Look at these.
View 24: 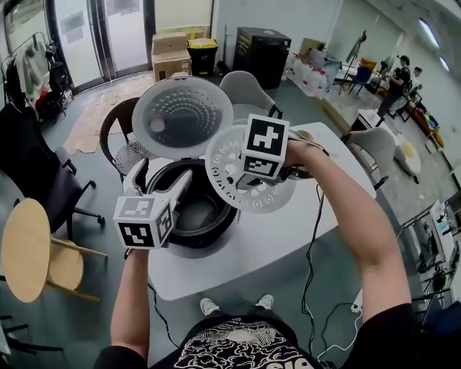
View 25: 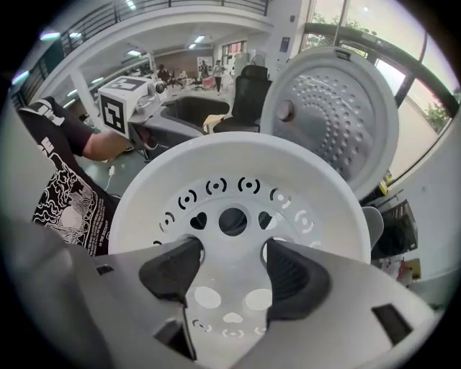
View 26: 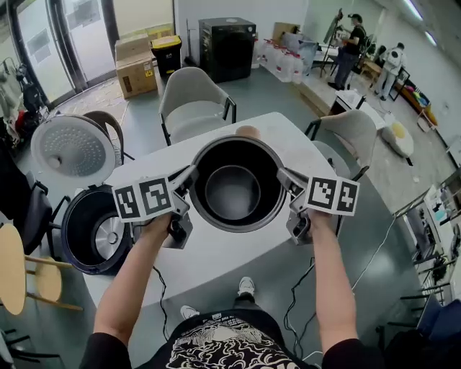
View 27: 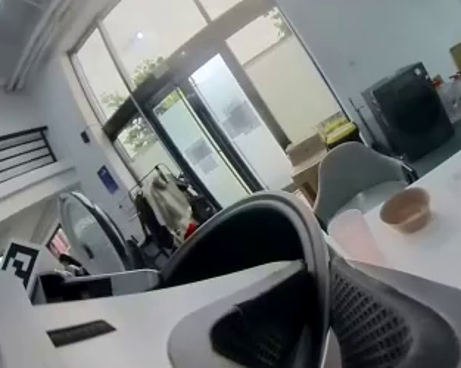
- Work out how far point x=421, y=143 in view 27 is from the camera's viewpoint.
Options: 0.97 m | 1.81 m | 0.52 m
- 1.81 m
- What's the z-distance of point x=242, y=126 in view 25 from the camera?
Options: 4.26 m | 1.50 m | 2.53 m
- 1.50 m
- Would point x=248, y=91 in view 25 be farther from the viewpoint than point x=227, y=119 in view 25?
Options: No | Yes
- No
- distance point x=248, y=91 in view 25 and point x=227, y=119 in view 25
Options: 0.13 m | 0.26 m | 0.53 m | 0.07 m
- 0.53 m
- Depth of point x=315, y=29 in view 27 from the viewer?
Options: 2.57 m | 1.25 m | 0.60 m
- 2.57 m
